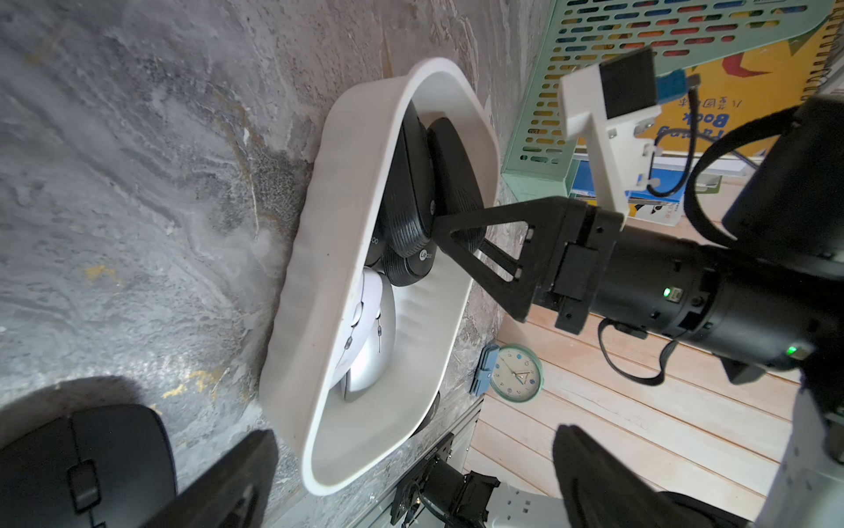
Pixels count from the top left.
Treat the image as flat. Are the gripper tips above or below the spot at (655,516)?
Above.
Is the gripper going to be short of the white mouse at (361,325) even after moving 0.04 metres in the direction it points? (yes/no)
Yes.
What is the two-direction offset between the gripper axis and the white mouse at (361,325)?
Left: 0.033 metres, down: 0.026 metres.
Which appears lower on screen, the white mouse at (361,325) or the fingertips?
The fingertips.
